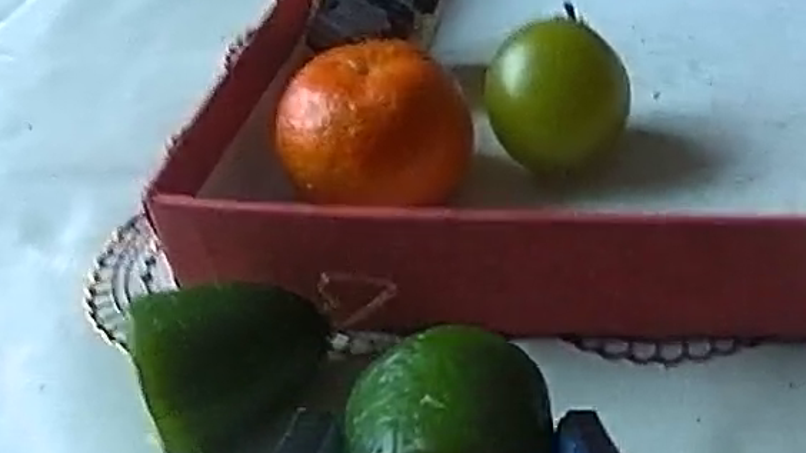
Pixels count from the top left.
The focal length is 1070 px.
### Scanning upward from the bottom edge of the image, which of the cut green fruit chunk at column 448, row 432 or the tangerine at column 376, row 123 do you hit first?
the cut green fruit chunk

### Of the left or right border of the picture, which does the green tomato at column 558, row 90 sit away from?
left

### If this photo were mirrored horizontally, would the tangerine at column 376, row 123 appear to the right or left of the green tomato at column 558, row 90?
right

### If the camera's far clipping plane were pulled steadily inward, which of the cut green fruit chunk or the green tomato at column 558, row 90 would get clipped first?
the green tomato

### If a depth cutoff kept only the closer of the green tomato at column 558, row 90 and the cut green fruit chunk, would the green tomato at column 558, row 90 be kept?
no

